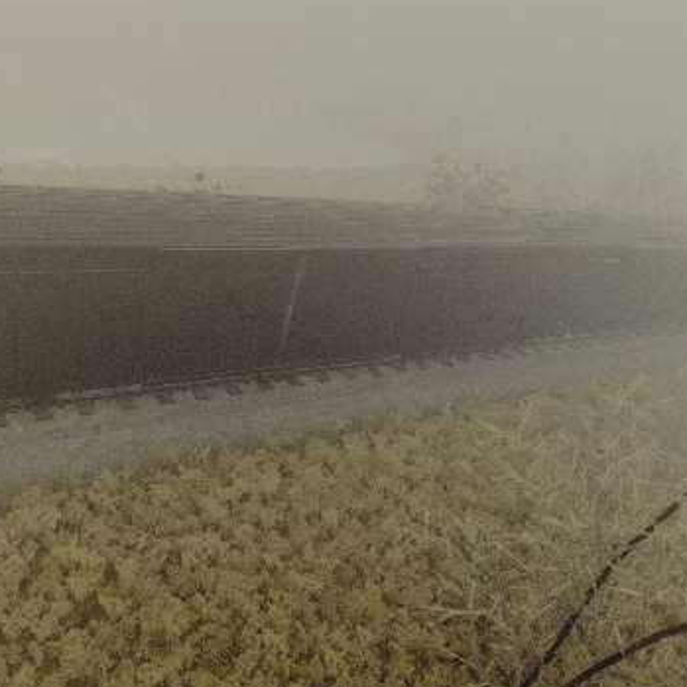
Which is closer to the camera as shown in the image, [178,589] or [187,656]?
[187,656]

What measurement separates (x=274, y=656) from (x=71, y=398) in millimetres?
7860

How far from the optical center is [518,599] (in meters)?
14.6

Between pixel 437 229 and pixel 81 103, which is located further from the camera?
pixel 81 103

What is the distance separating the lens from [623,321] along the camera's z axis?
2655 centimetres

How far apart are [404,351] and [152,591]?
10.8m

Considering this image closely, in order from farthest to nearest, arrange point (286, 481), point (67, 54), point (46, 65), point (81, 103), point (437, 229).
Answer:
point (67, 54) > point (46, 65) > point (81, 103) > point (437, 229) > point (286, 481)

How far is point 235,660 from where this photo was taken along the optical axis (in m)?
11.2

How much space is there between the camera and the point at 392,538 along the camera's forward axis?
15.2m

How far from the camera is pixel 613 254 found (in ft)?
77.2

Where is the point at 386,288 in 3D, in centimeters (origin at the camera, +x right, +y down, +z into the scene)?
(113, -156, 1795)

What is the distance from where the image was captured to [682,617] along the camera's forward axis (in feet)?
51.5

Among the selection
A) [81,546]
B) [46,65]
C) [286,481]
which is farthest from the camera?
[46,65]

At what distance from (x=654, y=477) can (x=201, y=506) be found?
48.9ft

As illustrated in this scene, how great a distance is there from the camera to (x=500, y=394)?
22.4 m

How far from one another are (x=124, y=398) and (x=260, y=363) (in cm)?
368

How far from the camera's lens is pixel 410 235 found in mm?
17961

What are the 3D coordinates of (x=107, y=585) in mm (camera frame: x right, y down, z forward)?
(-4701, 4783, 12058)

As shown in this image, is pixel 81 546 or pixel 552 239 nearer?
pixel 81 546
